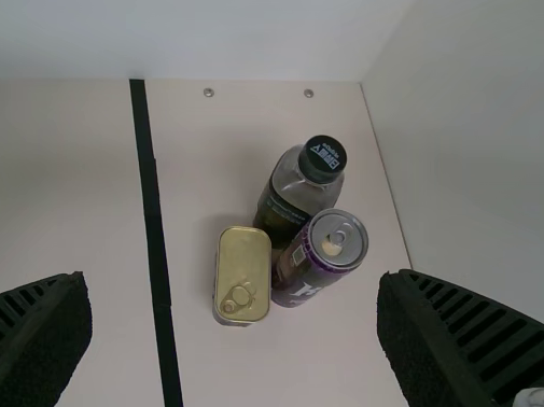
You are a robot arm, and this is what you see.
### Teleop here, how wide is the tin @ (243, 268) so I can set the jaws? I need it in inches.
Something like 2.2 in.

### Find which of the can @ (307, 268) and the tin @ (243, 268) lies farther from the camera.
Probably the tin.

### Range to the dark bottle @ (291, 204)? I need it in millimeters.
Maybe 395 mm.

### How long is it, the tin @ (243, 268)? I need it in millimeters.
Approximately 102 mm.

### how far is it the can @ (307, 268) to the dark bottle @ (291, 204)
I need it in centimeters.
The distance is about 6.7 cm.

